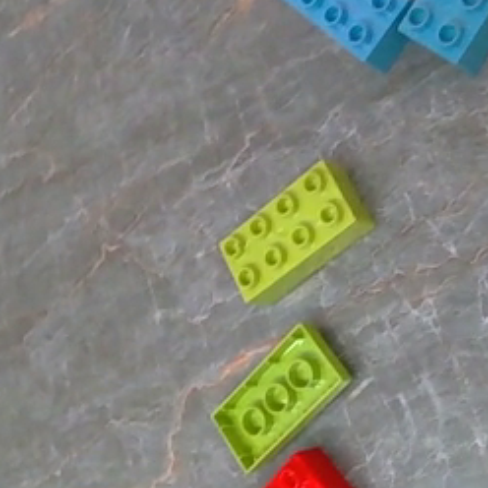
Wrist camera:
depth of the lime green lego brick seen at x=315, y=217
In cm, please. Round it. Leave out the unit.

32

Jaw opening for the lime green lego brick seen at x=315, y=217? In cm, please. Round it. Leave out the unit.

4

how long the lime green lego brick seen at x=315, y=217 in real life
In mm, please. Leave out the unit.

66

